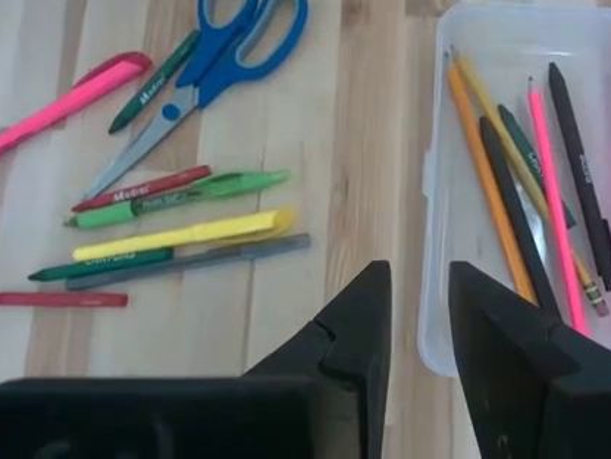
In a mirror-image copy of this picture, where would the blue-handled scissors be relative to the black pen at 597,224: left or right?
Right
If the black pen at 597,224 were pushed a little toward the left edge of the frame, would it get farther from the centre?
No
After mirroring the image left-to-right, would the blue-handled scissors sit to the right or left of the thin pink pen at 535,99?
Right
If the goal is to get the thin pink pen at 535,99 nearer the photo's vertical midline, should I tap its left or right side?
Right
